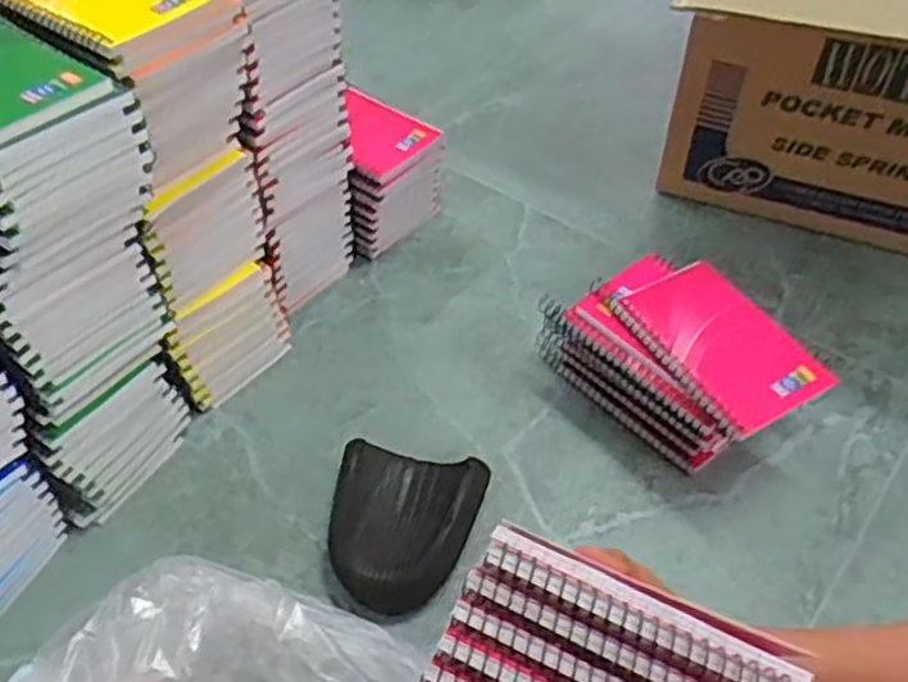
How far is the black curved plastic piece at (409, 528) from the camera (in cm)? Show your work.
Edges: (417, 458), (384, 616)
Actual span: about 10.6 cm
Span in the image = sqrt((417 - 384)^2 + (616 - 458)^2) = 161 px
Focal length: about 830 px
Depth = focal length * actual span / span in the image = 830 * 10.6 / 161 = 54.6 cm
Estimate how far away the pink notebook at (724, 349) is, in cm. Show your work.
Edges: (655, 278), (786, 415)
Actual span: about 12.7 cm
Span in the image = sqrt((786 - 655)^2 + (415 - 278)^2) = 190 px
Depth = focal length * actual span / span in the image = 830 * 12.7 / 190 = 55.5 cm
